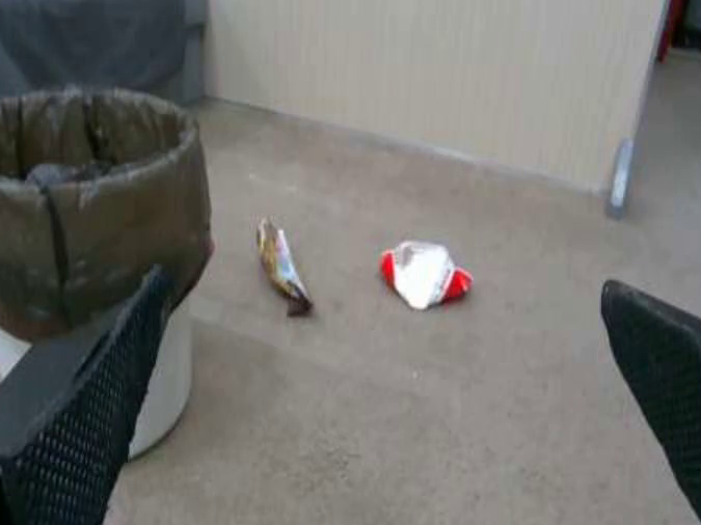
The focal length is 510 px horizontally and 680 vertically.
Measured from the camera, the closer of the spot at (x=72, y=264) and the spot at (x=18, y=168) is the spot at (x=72, y=264).
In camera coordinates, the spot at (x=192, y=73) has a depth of 159 centimeters.
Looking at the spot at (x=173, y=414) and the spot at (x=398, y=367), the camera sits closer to the spot at (x=173, y=414).
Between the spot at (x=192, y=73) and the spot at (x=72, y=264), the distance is 125 centimeters.
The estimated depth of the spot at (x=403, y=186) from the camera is 127 centimeters.
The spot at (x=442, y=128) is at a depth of 145 centimeters.
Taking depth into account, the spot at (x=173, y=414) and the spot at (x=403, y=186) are 80 centimeters apart.
